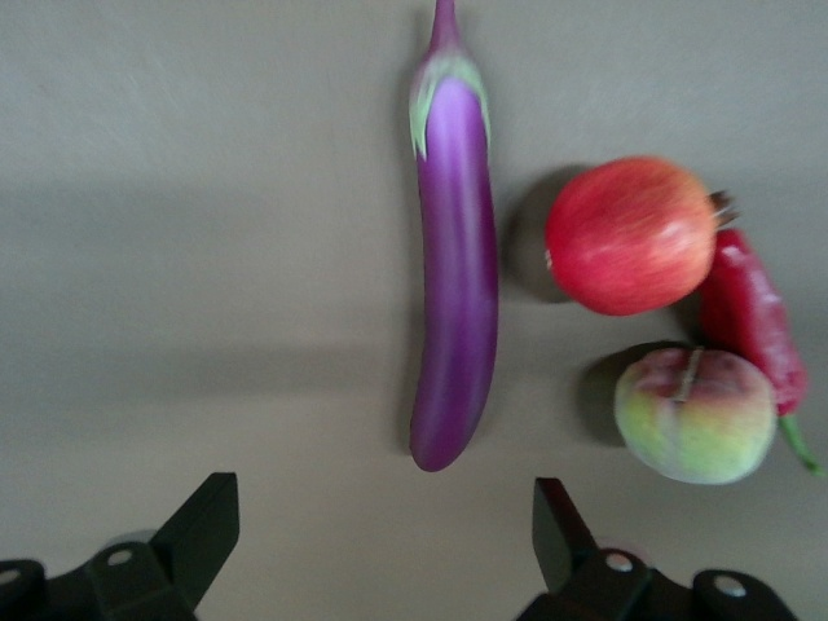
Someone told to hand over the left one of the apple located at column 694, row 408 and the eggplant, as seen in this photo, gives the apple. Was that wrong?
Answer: Yes
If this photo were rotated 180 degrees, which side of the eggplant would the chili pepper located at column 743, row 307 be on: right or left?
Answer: Left
